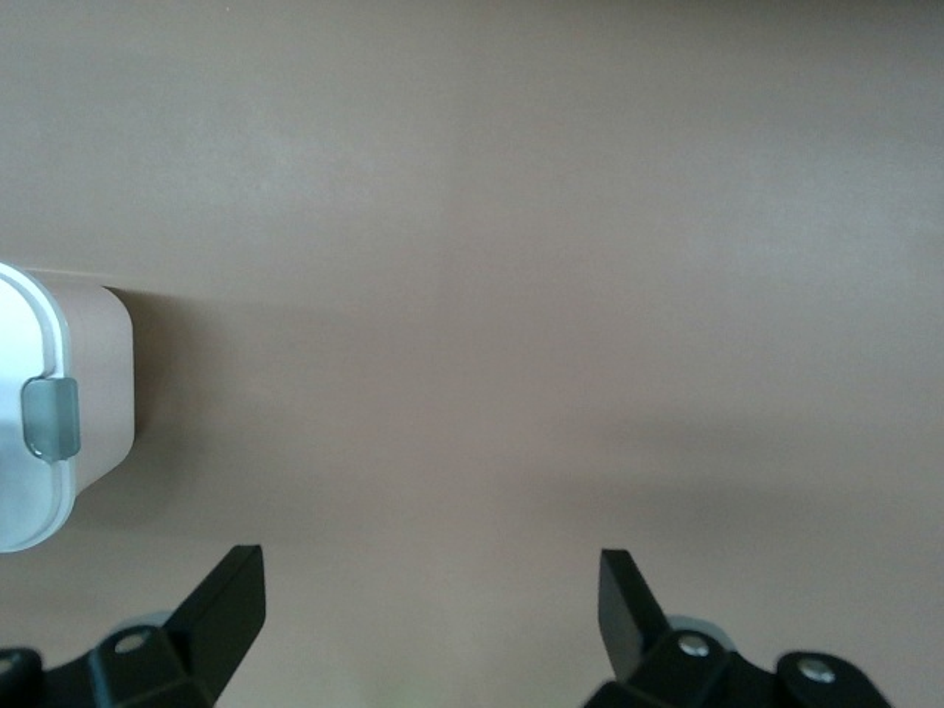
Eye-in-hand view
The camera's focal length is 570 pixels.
Could you work out how far sideways the hand must move to line up with the white plastic lid near (37, 390)?
I'd say 32.2 centimeters to the left.

How far past the fingertips, in the pointing direction, is the white plastic lid near (37, 390)?
About 27.4 centimeters along the axis.

